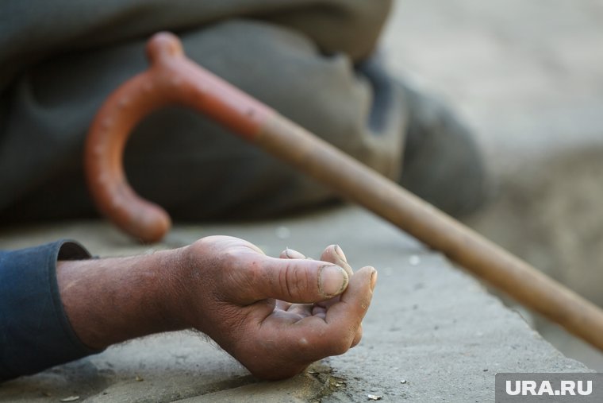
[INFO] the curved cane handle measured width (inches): 4.7
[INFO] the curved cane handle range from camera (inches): 40.2
